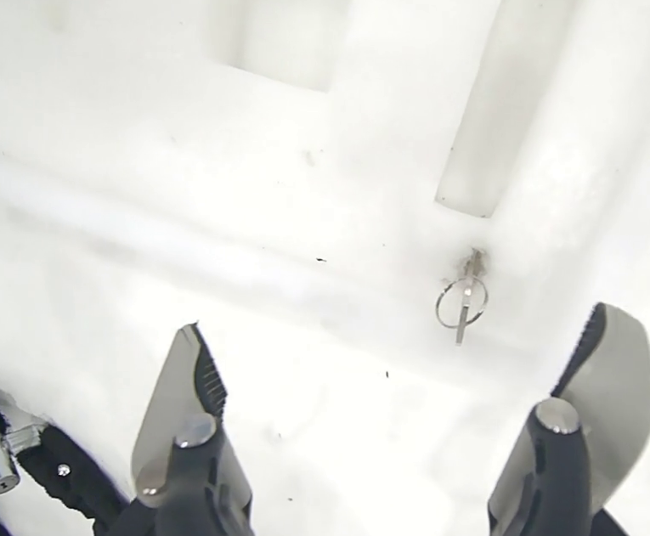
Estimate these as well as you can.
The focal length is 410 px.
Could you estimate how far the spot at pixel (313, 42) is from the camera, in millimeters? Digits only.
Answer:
152
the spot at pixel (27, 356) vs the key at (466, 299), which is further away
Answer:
spot at pixel (27, 356)
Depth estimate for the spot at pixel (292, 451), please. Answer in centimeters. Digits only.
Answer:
23.8
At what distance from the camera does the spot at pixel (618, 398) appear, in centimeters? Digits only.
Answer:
7.3
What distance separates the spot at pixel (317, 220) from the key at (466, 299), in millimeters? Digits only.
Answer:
65
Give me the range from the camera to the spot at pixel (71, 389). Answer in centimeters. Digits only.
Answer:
27.7
